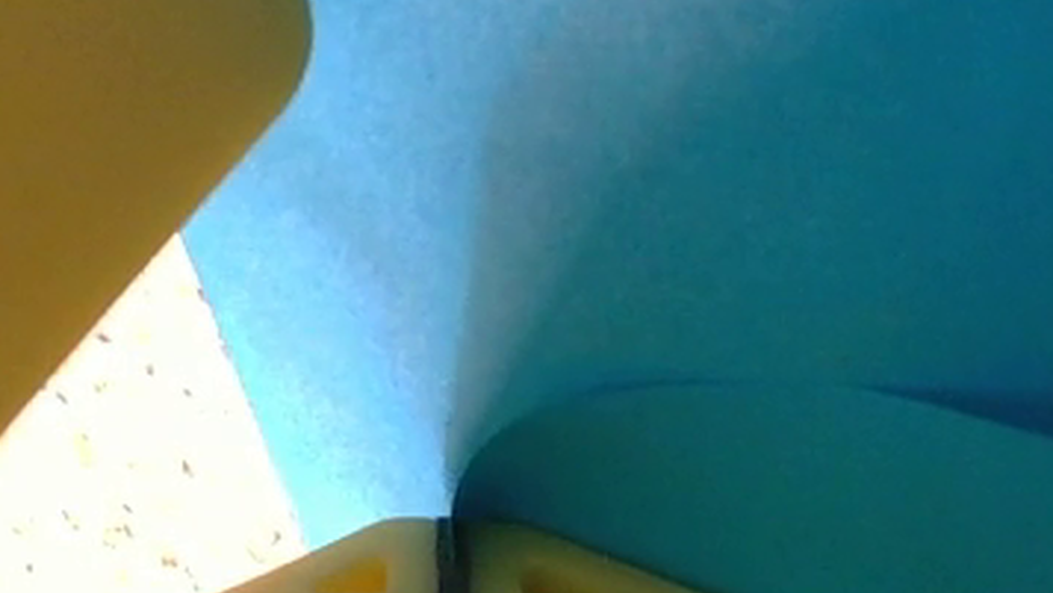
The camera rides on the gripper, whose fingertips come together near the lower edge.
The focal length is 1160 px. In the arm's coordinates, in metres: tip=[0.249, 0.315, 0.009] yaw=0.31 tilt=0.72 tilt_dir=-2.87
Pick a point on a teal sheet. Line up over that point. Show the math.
Teal sheet: at (818, 181)
Going straight down, the gripper lands at: (474, 562)
Offset right in the picture ≈ 0.024 m
Offset up in the picture ≈ 0.043 m
Picture right, in the arm's axes = (cos(yaw), sin(yaw)) = (cos(0.31), sin(0.31)) = (0.952, 0.305)
Picture up, in the arm's axes = (-sin(yaw), cos(yaw)) = (-0.305, 0.952)
Move = offset right × picture right + offset up × picture up = 0.024 × (0.952, 0.305) + 0.043 × (-0.305, 0.952) = (0.010, 0.048) m
New position = tip + move = (0.249, 0.315) + (0.010, 0.048) = (0.259, 0.363) m
Distance to move = √(0.010² + 0.048²) = 0.049 m
Lined up already (within 0.02 m)? 0.049 ≥ 0.02, so no
